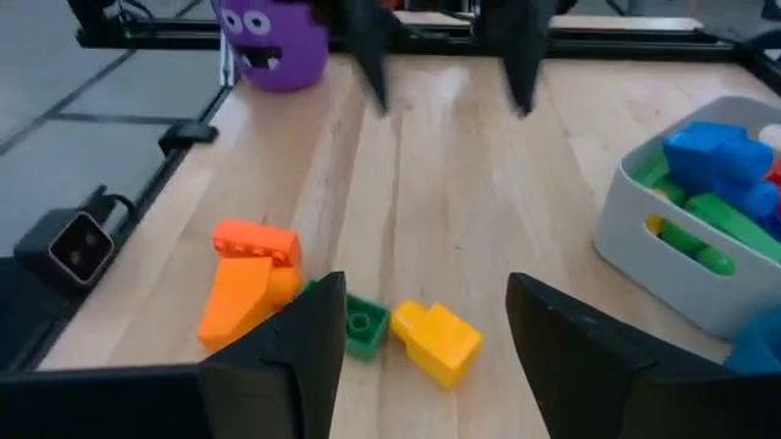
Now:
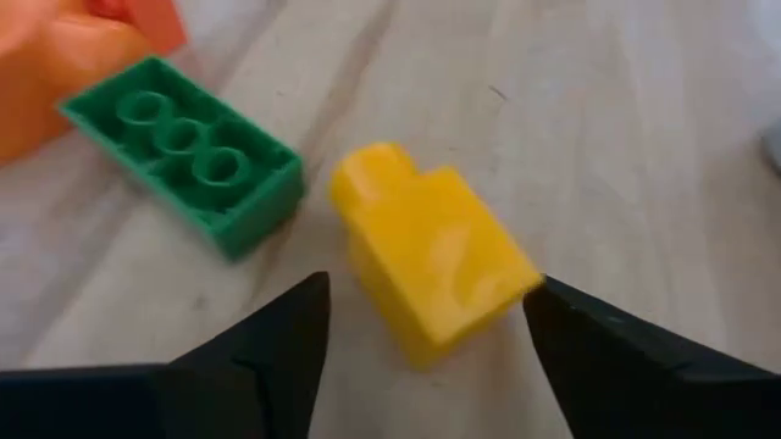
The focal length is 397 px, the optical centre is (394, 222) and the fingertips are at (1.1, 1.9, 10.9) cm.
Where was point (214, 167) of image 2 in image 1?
[354, 322]
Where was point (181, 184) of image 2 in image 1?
[348, 331]
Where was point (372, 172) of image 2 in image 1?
[408, 315]
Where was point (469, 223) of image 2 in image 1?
[451, 324]
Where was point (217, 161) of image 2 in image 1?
[356, 319]
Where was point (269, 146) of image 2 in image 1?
[375, 310]
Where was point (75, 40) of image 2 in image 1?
[280, 282]
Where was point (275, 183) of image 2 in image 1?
[382, 326]
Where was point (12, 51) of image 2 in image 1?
[262, 296]
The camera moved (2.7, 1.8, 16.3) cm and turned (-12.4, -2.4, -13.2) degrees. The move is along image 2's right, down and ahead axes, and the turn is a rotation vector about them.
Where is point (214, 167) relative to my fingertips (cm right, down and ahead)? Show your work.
Match in image 1: (354, 322)
Lens distortion: small
Without the rotation = (354, 322) rotated by (12.4, 2.4, 13.2) degrees = (360, 225)
Parallax in x = 360 - 214 = 146 px
Pixels from centre = 360 - 394 = -34 px
Depth = (focal length * move right - pixels from centre * move ahead) / parallax = (397 * 2.7 - (-34) * 16.3) / 146 = (1071.9 - (-554.2)) / 146 = 1626.1 / 146 = 11.1 cm
Right of the camera = (x - centre x) * depth / focal length = (214 - 394) * 11.1 / 397 = -5.0 cm
Down from the camera = (y - centre y) * depth / focal length = (167 - 222) * 11.1 / 397 = -1.5 cm
From the fingertips = (right, down, depth) - fingertips = (-5.0, -1.5, 11.1) - (1.1, 1.9, 10.9) = (-6.1, -3.4, 0.2) cm
If I closed now, would that point be between the fingertips? no
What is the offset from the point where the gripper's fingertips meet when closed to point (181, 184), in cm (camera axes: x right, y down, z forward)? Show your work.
Match in image 1: (348, 331)
Lens distortion: small
Without the rotation = (348, 331) rotated by (12.4, 2.4, 13.2) degrees = (353, 232)
Parallax in x = 353 - 181 = 172 px
Pixels from centre = 353 - 394 = -41 px
Depth = (focal length * move right - pixels from centre * move ahead) / parallax = (397 * 2.7 - (-41) * 16.3) / 172 = (1071.9 - (-668.3)) / 172 = 1740.2 / 172 = 10.1 cm
Right of the camera = (x - centre x) * depth / focal length = (181 - 394) * 10.1 / 397 = -5.4 cm
Down from the camera = (y - centre y) * depth / focal length = (184 - 222) * 10.1 / 397 = -1.0 cm
From the fingertips = (right, down, depth) - fingertips = (-5.4, -1.0, 10.1) - (1.1, 1.9, 10.9) = (-6.5, -2.9, -0.8) cm
If I closed now, would that point be between the fingertips? no
